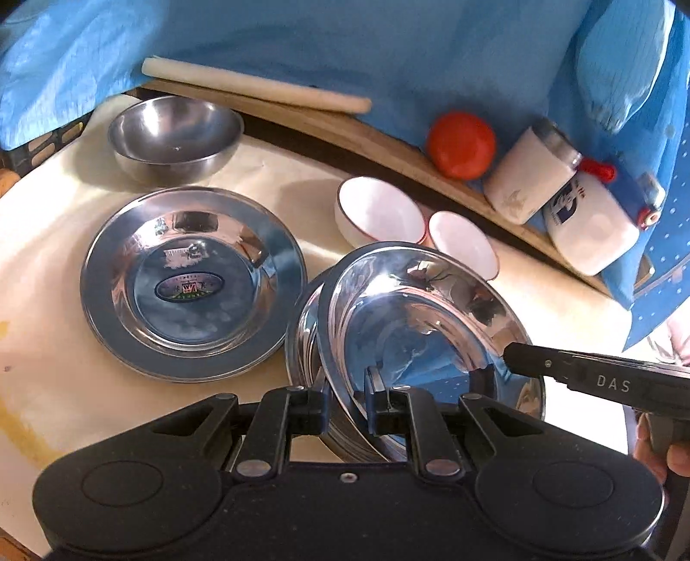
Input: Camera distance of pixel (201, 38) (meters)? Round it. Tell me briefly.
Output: Looking through the camera, pixel (201, 38) is about 0.22 m away.
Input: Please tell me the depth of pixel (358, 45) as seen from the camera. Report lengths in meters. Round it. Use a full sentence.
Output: In this image, the depth of pixel (358, 45) is roughly 0.26 m.
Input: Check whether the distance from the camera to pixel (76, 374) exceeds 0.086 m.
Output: Yep.
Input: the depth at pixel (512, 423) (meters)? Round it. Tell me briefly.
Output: The image puts pixel (512, 423) at a depth of 0.08 m.
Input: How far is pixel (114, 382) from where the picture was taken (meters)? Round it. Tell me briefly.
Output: Along the camera's viewing axis, pixel (114, 382) is 0.15 m out.
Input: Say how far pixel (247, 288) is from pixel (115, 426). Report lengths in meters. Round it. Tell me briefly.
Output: The 3D distance between pixel (247, 288) and pixel (115, 426) comes to 0.13 m.
